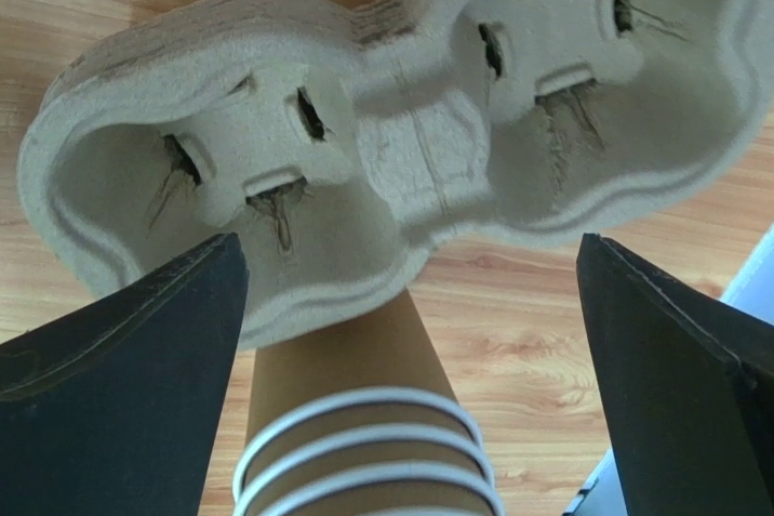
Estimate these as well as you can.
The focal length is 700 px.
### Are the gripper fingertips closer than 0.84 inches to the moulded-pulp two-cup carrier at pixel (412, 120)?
No.

